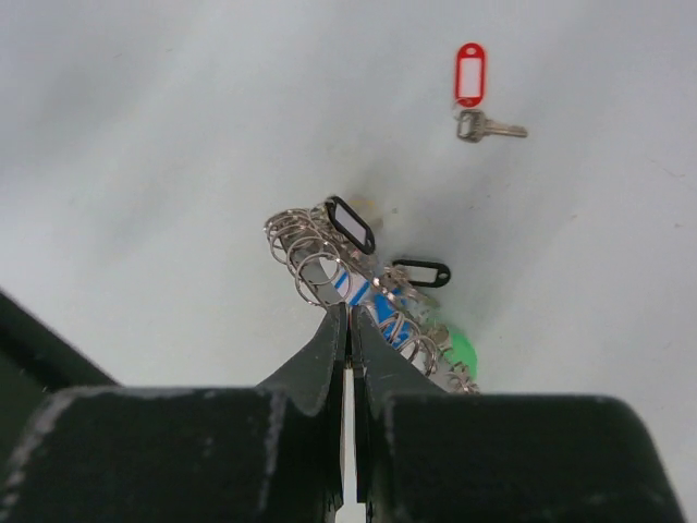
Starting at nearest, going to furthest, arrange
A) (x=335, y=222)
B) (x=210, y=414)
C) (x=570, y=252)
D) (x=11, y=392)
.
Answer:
(x=210, y=414), (x=335, y=222), (x=570, y=252), (x=11, y=392)

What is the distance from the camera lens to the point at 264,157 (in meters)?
0.344

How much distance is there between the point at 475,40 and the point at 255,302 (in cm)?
27.0

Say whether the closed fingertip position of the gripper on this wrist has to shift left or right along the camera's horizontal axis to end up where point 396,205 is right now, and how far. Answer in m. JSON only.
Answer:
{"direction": "right", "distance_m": 0.035}

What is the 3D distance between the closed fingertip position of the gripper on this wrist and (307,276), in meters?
0.105

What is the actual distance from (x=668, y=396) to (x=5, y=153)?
0.573 m

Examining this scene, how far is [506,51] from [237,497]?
0.373m

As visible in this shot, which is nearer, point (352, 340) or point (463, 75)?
point (352, 340)

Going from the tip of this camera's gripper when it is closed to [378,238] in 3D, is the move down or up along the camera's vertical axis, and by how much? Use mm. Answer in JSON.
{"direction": "up", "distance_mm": 37}

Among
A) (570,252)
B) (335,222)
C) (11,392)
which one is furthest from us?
(11,392)

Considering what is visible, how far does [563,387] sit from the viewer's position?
0.329 meters

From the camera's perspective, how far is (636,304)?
32.4 centimetres

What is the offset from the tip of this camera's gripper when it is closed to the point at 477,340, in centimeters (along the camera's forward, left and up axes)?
(18.4, -9.8, -4.3)

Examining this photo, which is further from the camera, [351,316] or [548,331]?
[548,331]

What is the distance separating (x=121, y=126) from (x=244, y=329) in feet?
0.648

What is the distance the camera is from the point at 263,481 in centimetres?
3.2

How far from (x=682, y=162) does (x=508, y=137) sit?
132 mm

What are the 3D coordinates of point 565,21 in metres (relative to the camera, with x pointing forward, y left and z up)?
(0.325, -0.164, 0.187)

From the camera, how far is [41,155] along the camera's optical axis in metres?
0.356

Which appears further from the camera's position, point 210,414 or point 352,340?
point 352,340

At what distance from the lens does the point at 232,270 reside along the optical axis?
0.345 m

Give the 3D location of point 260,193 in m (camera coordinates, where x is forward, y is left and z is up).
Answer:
(0.344, 0.075, 0.057)

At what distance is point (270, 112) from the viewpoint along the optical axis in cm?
34.3

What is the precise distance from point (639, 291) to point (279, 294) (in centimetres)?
28.0

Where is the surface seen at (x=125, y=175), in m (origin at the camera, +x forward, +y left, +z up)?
(0.351, 0.189, 0.073)

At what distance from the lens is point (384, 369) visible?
3.48 inches

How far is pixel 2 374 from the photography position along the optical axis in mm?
356
